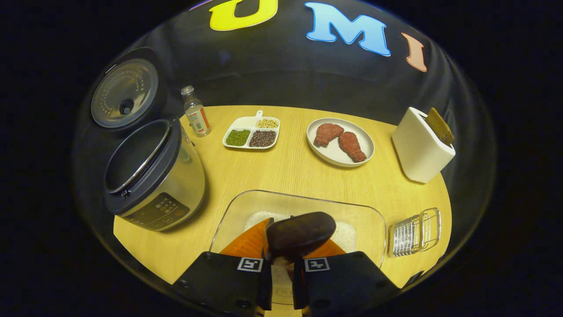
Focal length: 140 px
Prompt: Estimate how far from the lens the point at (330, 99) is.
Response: 0.524 m.

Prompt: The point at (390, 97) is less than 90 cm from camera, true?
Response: Yes.

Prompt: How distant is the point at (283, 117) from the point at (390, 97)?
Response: 0.530 m.

